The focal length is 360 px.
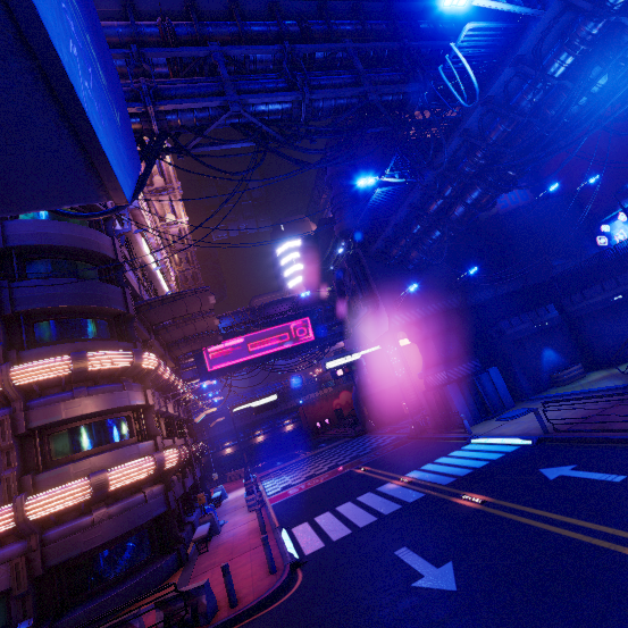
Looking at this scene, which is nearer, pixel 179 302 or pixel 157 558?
pixel 157 558

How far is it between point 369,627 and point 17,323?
1654cm

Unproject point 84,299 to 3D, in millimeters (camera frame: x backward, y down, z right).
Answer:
(-16762, -715, -10190)

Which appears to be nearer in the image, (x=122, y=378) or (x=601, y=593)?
(x=601, y=593)

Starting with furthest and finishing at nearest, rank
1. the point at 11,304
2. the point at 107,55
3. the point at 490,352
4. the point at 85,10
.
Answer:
1. the point at 490,352
2. the point at 11,304
3. the point at 107,55
4. the point at 85,10

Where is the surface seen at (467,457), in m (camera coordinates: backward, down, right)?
(-16.67, 6.53, 7.09)

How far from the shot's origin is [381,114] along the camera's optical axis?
14.0 meters

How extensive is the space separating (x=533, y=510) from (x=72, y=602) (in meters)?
15.3

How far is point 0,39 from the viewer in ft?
8.82

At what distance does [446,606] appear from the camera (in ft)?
23.8

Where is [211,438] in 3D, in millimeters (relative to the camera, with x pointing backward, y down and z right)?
(-58492, 19294, -15742)

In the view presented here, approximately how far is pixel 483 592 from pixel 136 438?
590 inches

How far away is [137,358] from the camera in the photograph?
55.9 feet

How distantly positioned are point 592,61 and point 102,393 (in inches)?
837

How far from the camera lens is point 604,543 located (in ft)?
23.6

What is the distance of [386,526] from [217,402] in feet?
171

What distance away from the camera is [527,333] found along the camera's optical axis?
24619 millimetres

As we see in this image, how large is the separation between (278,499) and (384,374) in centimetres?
2250

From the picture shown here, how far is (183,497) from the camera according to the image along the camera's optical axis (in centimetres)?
2363

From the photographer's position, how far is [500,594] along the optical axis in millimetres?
6978

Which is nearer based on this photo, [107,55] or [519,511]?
[107,55]

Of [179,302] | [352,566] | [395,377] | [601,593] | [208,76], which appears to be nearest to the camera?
[601,593]

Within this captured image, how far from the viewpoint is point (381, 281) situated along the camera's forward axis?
925 inches
